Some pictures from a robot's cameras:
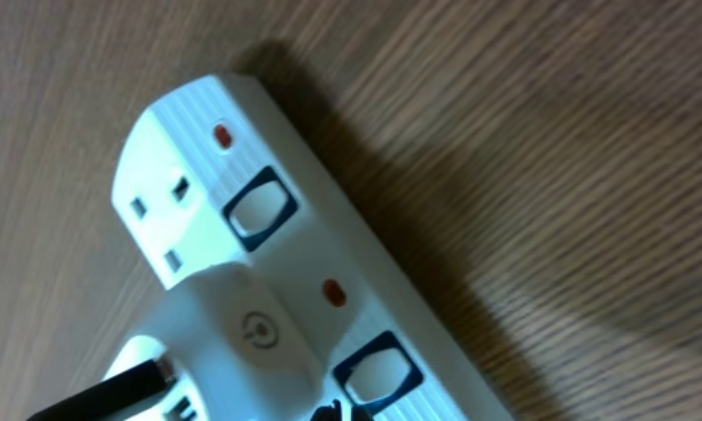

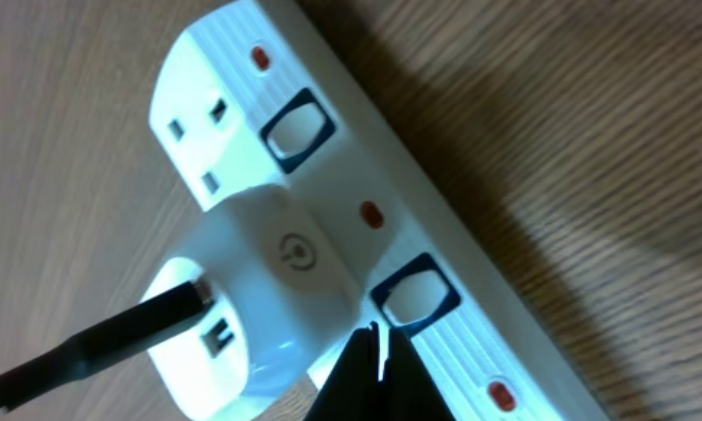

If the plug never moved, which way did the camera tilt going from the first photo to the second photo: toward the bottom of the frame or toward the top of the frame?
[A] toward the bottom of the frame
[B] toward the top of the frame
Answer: A
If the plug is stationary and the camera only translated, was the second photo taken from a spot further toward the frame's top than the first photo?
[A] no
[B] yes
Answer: A
